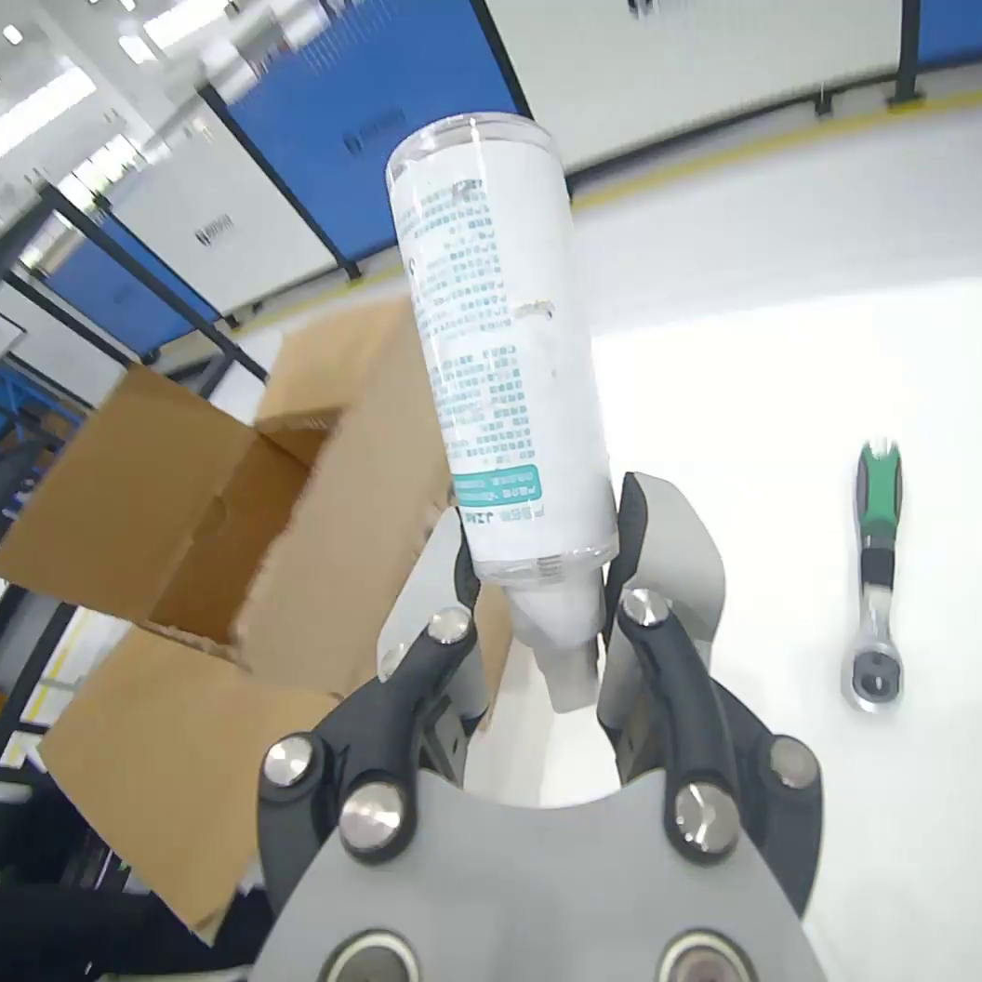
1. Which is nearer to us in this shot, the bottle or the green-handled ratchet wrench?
The bottle
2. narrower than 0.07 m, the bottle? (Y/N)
Y
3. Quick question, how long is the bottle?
Around 0.135 m
